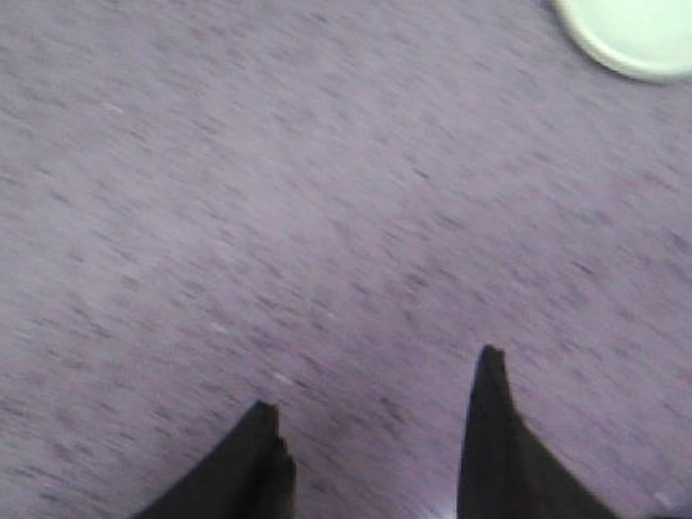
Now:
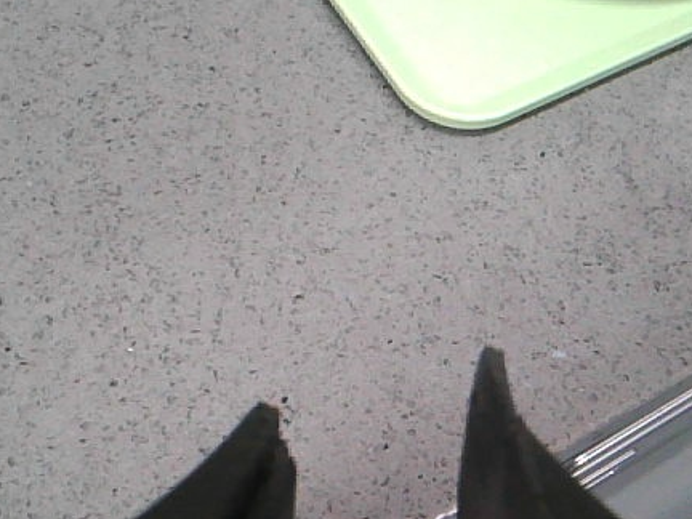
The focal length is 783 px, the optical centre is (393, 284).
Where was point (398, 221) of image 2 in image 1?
[546, 193]
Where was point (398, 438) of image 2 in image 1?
hidden
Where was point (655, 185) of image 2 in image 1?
out of view
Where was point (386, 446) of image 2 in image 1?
hidden
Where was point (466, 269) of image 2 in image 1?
[621, 262]
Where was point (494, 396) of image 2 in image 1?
on the gripper
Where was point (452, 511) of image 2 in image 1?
out of view
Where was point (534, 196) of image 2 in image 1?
out of view
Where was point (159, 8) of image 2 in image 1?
out of view
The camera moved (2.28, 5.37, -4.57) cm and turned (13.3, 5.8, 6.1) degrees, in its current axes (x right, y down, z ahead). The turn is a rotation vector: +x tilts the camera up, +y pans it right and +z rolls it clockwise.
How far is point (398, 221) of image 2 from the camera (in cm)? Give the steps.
Match in image 1: (546, 193)
Lens distortion: small
With the camera's turn undone = (546, 193) rotated by (-13.3, -5.8, -6.1) degrees = (464, 364)
Parallax in y = 364 - 221 = 143 px
Pixels from centre = 364 - 284 = 80 px
Depth = (focal length * move down - pixels from centre * move ahead) / parallax = (783 * 5.37 - 80 * (-4.57)) / 143 = (4204.71 - (-365.6)) / 143 = 4570.31 / 143 = 32.0 cm
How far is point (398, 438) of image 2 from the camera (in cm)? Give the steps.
Match in image 1: hidden, so can't triangulate
Estimated depth ~ 27.7 cm
